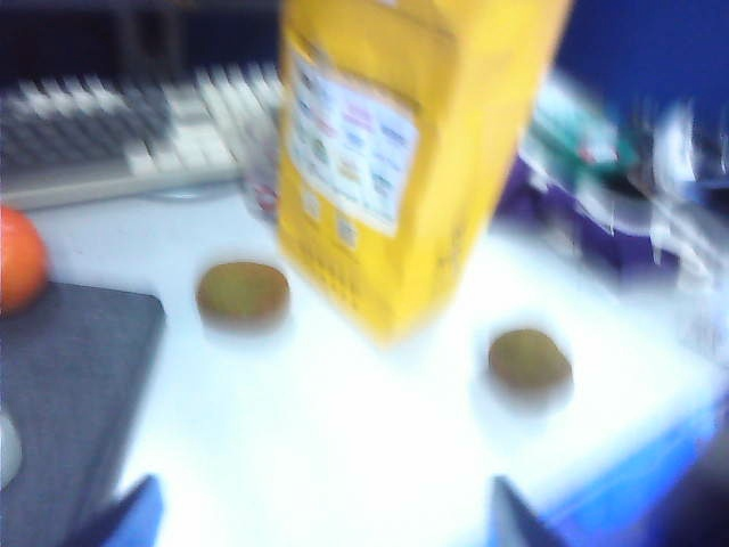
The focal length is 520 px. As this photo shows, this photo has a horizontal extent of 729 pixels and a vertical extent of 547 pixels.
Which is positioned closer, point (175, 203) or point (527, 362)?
point (527, 362)

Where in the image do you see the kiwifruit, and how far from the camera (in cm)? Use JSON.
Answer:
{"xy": [530, 360], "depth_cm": 38.6}

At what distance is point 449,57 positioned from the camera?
0.869 ft

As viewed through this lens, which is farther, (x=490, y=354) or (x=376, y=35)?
(x=490, y=354)

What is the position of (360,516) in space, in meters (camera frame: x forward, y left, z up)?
(0.325, 0.009, -0.151)

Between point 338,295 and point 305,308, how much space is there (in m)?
0.032

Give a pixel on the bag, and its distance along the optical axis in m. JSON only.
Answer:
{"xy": [398, 148], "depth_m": 0.319}

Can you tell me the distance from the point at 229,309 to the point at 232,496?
129 millimetres

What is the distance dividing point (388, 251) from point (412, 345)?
0.353 feet

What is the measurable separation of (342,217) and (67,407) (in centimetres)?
21.5

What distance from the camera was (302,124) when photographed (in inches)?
14.62

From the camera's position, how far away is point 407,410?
0.388m

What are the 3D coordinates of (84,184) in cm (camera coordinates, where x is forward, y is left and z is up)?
(47.2, 26.3, 8.3)

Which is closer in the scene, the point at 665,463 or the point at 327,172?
the point at 327,172

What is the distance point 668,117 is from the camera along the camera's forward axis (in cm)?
80.0

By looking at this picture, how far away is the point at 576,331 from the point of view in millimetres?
488

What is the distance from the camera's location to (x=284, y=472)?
0.337 metres

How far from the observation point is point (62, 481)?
0.947 feet

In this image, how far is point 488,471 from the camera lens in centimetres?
36.4
